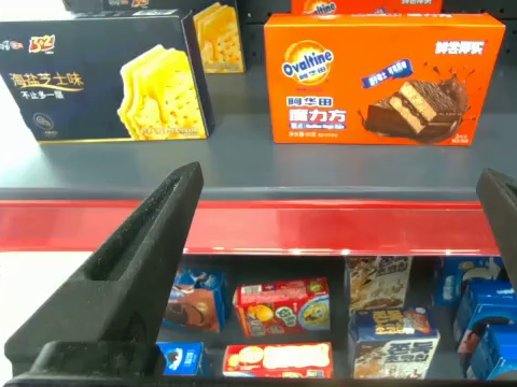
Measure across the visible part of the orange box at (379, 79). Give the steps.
Physical size ≈ 16.8 cm
Endpoints: (267, 79), (489, 79)
Size in the image = 489 − 267 = 222 px
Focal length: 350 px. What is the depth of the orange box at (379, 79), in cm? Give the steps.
Distance = focal length × physical size / size in the image = 350 × 16.8 / 222 = 26.5 cm
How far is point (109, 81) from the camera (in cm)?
28.4
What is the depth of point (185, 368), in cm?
46.2
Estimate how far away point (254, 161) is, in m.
0.28
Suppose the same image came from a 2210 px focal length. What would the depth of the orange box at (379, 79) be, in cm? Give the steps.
Distance = focal length × physical size / size in the image = 2210 × 16.8 / 222 = 167.2 cm
